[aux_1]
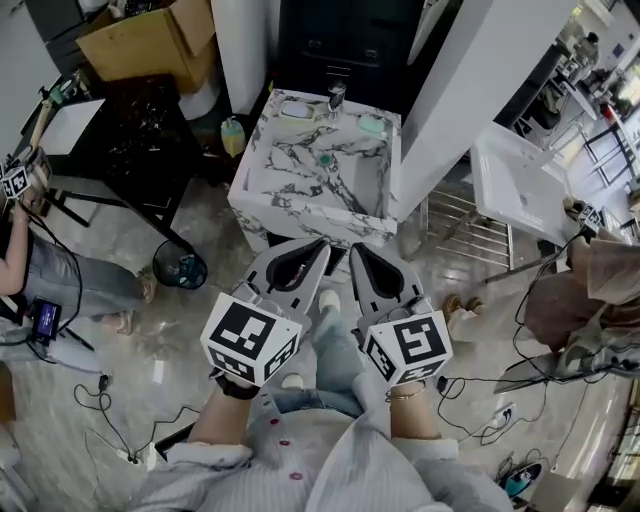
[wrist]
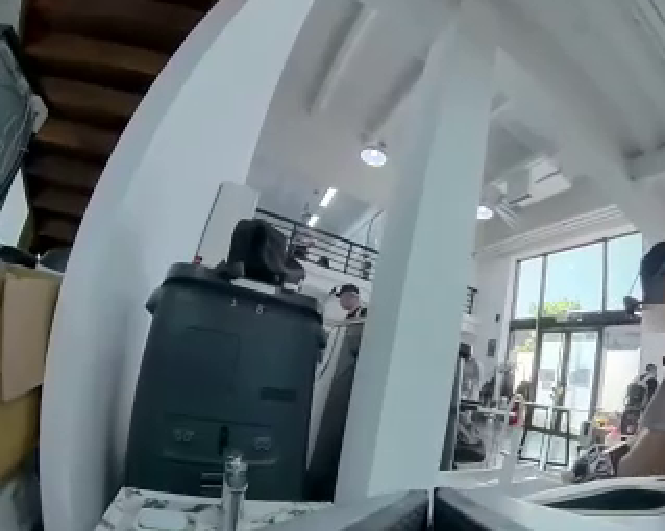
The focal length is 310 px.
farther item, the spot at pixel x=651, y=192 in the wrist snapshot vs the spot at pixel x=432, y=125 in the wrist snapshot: spot at pixel x=651, y=192 in the wrist snapshot
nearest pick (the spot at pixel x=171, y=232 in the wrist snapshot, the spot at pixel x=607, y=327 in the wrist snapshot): spot at pixel x=171, y=232 in the wrist snapshot
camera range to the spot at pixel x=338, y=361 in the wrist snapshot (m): 1.37
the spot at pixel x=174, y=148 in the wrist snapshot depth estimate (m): 1.13
